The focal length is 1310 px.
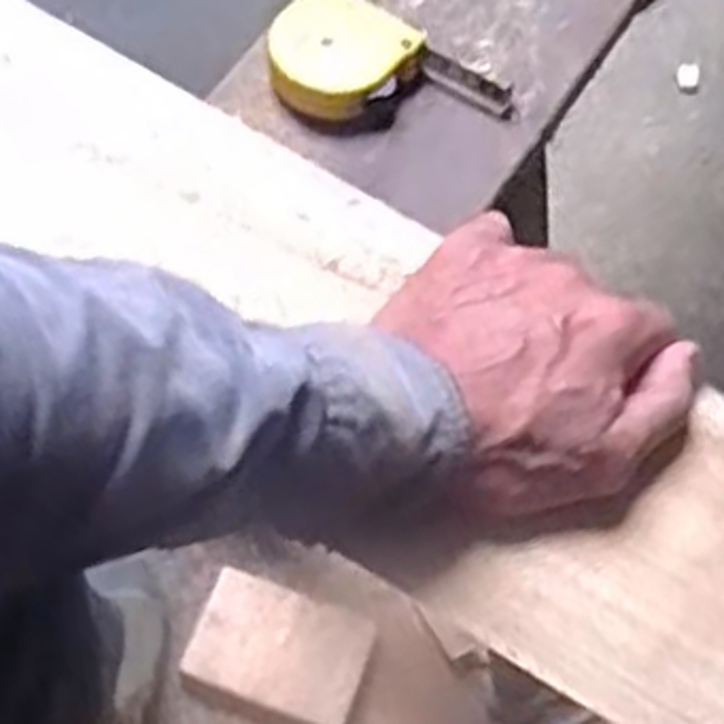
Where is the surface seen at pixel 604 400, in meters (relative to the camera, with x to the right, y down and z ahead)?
(0.083, 0.013, 0.448)

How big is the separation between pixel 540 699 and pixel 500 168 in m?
0.469

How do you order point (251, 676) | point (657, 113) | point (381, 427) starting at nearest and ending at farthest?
point (381, 427) < point (251, 676) < point (657, 113)

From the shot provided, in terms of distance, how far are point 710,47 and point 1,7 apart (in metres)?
0.823

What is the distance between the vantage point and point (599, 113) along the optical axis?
1154mm

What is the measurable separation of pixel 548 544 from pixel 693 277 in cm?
68.5

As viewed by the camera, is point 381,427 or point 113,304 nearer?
point 113,304

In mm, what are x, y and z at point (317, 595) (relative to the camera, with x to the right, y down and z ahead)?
(-32, 169, 943)

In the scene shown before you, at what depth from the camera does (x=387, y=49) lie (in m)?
0.560

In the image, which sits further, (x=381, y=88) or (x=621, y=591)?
(x=381, y=88)

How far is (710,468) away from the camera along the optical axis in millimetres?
478

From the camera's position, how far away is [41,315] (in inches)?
12.70

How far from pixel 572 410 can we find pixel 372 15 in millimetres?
214

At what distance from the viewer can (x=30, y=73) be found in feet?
1.784

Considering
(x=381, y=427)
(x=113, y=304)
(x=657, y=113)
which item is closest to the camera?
(x=113, y=304)

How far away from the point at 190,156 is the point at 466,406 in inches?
6.47

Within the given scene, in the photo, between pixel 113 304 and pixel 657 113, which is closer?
pixel 113 304

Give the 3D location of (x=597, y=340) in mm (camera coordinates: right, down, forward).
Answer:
(81, -7, 453)

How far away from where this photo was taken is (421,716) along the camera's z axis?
35.37 inches

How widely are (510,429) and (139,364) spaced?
0.481 feet

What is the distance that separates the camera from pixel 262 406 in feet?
1.199

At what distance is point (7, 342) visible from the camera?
311 millimetres

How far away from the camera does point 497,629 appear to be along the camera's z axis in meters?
0.442
